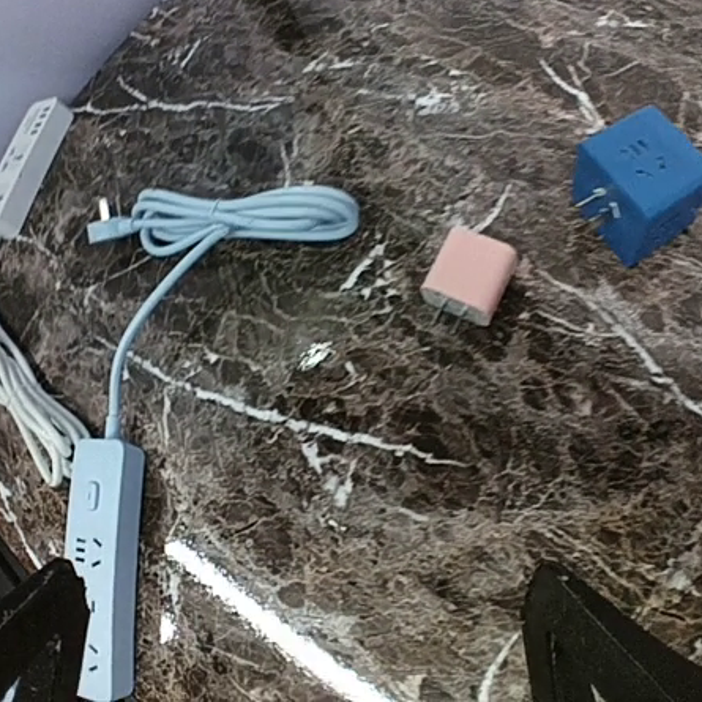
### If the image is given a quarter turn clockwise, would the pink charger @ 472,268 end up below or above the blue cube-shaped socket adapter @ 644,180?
above

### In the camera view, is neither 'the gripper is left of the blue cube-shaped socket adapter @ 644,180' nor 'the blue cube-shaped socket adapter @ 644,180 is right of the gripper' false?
yes

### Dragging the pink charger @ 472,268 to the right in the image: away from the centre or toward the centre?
away from the centre

